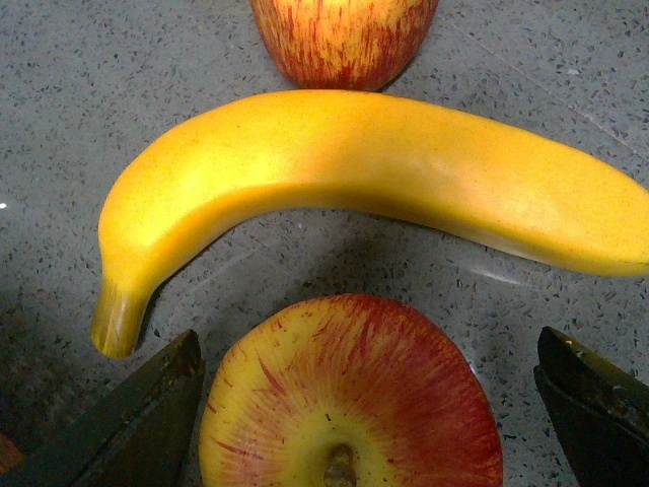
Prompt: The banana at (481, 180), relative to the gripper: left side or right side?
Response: right

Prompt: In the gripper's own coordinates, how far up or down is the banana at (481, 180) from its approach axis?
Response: 2.8 centimetres up

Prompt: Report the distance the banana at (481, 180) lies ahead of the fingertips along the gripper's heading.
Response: approx. 3.5 centimetres

